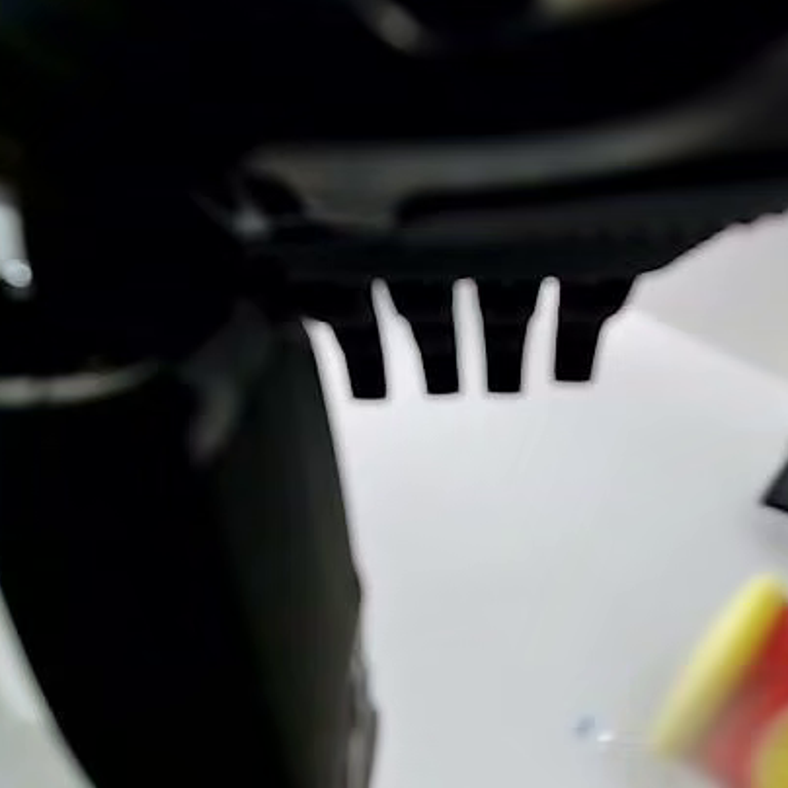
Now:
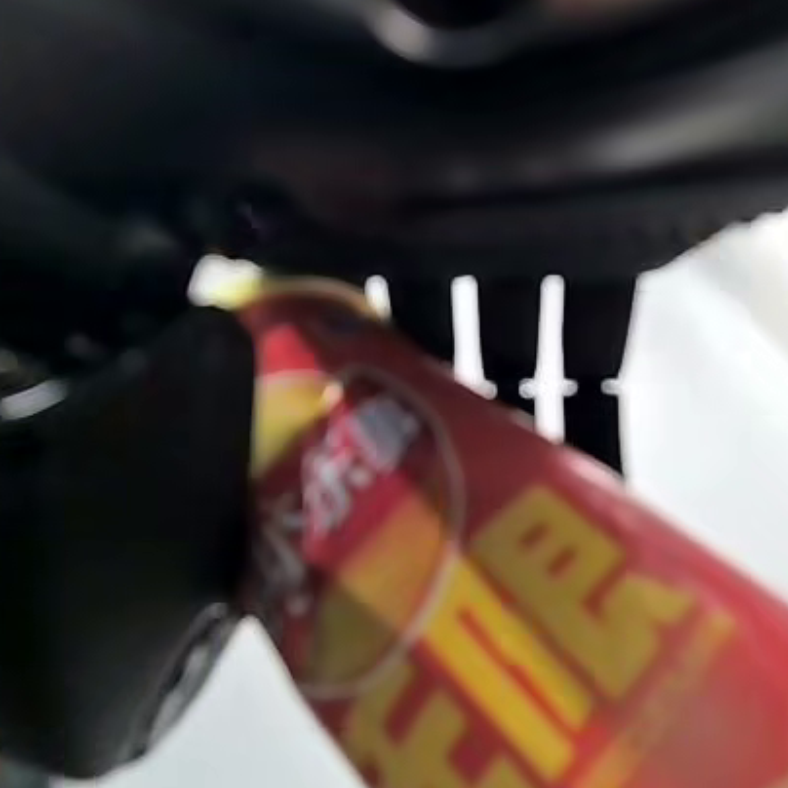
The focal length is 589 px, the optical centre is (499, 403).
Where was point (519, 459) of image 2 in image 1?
moved
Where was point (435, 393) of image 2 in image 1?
moved
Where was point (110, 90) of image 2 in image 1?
moved
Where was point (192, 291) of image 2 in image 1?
moved
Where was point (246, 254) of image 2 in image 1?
on the gripper
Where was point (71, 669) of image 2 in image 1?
on the gripper
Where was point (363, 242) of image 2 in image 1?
on the gripper
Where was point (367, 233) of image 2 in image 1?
on the gripper
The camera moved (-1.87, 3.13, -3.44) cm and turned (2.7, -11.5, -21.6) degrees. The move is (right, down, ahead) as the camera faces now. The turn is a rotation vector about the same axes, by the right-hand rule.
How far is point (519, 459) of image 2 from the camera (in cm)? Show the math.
In image 1: it moved, so can't triangulate
Estimated depth ≈ 7.5 cm
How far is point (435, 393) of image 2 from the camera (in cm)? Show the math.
In image 1: it moved, so can't triangulate
Estimated depth ≈ 8.2 cm
